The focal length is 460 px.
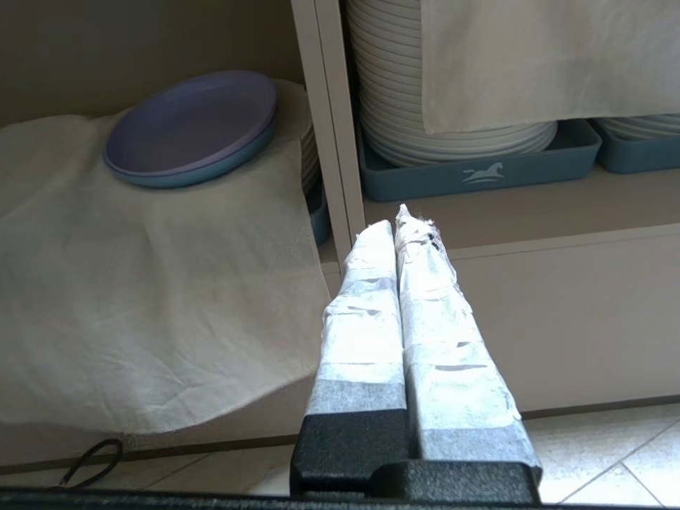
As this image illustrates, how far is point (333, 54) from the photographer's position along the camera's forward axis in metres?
0.31

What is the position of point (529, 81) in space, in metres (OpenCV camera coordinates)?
(0.178, -0.163, 0.419)

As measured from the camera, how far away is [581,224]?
1.439 ft

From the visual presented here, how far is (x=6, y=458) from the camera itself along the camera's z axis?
2.316 ft

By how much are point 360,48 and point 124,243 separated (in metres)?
0.30

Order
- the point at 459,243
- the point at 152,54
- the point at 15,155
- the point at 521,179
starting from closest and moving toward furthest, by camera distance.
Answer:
1. the point at 459,243
2. the point at 521,179
3. the point at 15,155
4. the point at 152,54

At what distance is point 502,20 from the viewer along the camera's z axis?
38.2 centimetres

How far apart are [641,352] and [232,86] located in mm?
607

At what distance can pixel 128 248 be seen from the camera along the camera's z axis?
1.481ft

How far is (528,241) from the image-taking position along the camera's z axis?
43.2 centimetres

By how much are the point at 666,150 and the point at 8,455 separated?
0.97m

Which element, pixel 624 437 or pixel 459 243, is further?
pixel 624 437

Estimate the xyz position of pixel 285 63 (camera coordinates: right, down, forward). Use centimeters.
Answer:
(-7.5, -26.5, 63.0)

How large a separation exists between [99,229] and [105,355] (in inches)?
5.36

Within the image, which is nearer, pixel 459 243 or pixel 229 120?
pixel 459 243

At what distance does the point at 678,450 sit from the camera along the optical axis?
2.029 ft

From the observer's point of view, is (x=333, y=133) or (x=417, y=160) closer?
(x=333, y=133)

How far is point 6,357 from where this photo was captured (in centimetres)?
49.4

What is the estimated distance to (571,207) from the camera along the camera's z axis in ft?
1.50

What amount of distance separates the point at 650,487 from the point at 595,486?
0.07 metres

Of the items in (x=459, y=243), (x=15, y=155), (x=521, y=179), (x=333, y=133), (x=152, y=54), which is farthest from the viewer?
(x=152, y=54)

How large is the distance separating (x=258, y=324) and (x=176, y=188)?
6.24 inches

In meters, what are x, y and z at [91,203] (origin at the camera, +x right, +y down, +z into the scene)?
(-0.252, -0.052, 0.468)
